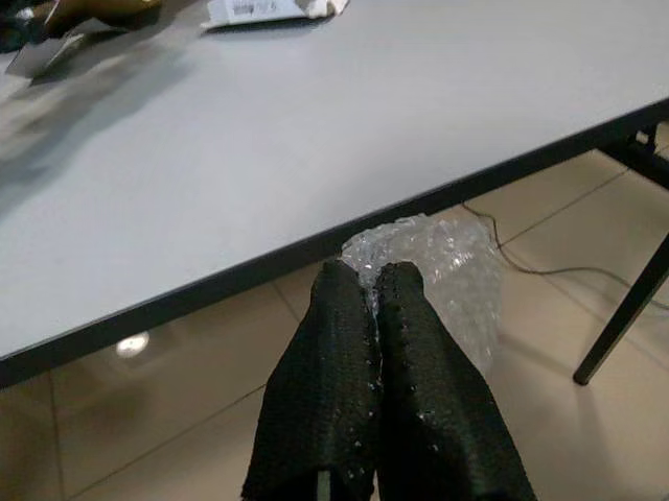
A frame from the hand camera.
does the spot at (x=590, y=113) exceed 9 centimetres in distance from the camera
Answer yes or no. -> Yes
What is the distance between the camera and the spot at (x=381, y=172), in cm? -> Somewhere near 19.9 centimetres.
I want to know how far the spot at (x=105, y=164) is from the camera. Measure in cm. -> I'd say 23.0 centimetres.
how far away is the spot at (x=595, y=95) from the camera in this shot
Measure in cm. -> The spot at (x=595, y=95) sits about 22.1 centimetres away.
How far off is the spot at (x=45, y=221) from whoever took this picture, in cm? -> It's roughly 20.2 centimetres from the lens.
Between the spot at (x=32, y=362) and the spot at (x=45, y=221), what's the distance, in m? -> Approximately 0.074 metres.
